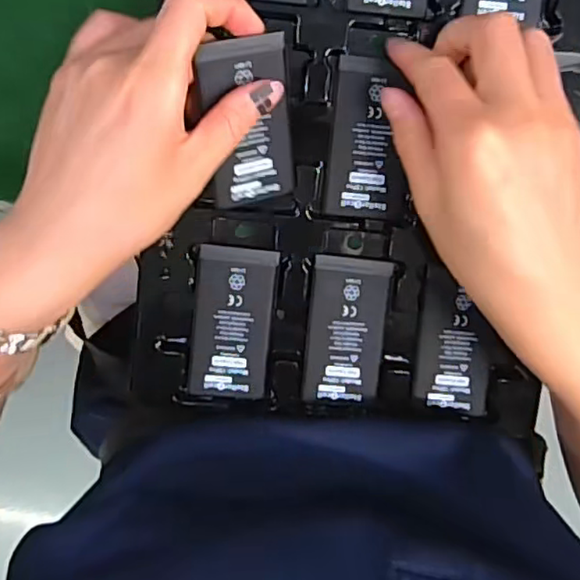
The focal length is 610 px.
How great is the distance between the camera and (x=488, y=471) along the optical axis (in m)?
0.308

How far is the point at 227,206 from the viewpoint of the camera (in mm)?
305

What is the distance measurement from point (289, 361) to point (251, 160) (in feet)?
0.388

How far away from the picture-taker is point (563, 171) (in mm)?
260

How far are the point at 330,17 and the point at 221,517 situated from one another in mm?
239

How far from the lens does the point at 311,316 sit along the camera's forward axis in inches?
13.64

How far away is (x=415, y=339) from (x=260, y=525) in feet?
0.451

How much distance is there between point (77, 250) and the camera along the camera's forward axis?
25.0cm

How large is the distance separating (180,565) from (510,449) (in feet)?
0.585

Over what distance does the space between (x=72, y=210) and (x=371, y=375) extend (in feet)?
0.637

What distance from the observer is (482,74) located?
25.8 centimetres

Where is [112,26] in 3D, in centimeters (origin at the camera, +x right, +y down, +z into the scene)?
(-8.2, -12.4, 26.2)

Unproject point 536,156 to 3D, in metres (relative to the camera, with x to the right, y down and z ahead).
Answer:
(0.104, -0.059, 0.250)

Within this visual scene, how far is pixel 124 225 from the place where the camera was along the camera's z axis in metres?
0.255

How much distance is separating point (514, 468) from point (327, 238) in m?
0.144

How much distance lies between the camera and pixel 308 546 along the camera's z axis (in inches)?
10.17

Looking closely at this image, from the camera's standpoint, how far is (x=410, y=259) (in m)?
0.338

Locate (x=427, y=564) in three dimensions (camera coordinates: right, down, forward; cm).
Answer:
(5.3, 10.1, 25.9)
